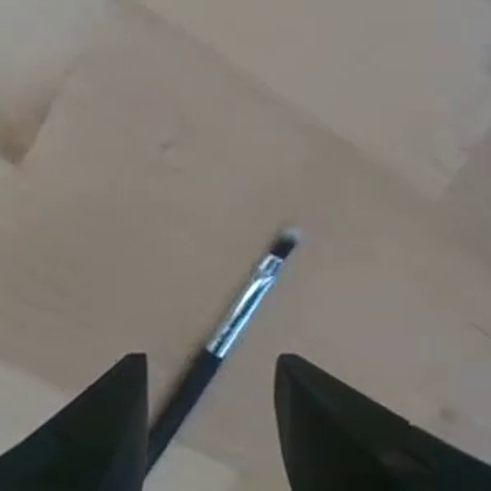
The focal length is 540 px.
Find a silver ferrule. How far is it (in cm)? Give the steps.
Position in the image: (230, 329)
Opposite edges: (214, 355), (277, 258)
Size in pixels = √((277 − 214)² + (355 − 258)²) = 116 px
True size ≈ 3.2 cm
Distance = focal length × true size ÷ size in pixels = 540 × 3.2 ÷ 116 = 14.9 cm
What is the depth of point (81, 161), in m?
0.14
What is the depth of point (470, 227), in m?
0.15
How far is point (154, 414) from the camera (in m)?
0.16
